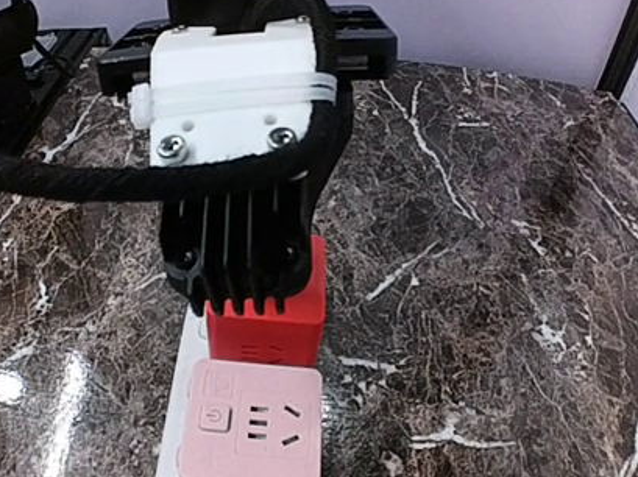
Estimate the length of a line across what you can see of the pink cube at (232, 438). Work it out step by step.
True span ≈ 5.8 cm
Edge pixels: (183, 435), (320, 445)
Apparent span = √((320 − 183)² + (445 − 435)²) = 137 px
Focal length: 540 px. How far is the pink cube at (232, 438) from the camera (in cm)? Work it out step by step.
Depth = focal length × true span / apparent span = 540 × 5.8 / 137 = 22.9 cm
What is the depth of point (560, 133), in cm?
54.9
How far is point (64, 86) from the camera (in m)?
0.55
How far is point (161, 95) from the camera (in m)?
0.13
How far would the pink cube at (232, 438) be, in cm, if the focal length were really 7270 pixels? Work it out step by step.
Depth = focal length × true span / apparent span = 7270 × 5.8 / 137 = 307.8 cm
